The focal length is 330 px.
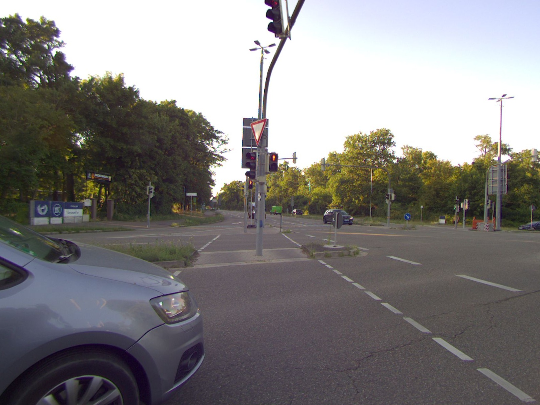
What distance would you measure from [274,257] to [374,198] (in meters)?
61.4

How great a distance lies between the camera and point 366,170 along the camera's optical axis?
240ft

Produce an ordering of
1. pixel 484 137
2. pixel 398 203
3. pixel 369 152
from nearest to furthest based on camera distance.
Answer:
1. pixel 398 203
2. pixel 369 152
3. pixel 484 137

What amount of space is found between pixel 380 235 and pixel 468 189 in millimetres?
45668

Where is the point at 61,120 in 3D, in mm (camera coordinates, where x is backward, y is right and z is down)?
(-25420, -16209, -6138)

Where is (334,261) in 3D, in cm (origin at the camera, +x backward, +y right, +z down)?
(-904, 174, 155)

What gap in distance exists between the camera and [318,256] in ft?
32.9

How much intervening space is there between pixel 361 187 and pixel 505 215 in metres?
25.6

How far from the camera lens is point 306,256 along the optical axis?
9883 millimetres

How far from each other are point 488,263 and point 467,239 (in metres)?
8.67

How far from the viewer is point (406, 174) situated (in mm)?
74368

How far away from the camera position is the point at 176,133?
144ft

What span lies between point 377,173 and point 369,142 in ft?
28.9

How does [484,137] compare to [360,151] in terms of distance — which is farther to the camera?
[484,137]

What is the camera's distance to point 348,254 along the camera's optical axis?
412 inches

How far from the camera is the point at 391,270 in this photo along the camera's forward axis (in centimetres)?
808

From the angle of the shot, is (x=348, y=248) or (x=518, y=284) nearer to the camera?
(x=518, y=284)

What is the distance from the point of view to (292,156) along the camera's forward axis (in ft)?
90.5

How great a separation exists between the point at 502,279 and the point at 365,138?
2721 inches

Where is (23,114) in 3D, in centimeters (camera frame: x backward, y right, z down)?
(-2409, -1825, -623)

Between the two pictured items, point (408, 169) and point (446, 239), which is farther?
point (408, 169)

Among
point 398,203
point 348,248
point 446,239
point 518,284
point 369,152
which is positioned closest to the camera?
point 518,284

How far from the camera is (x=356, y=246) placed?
1245 cm
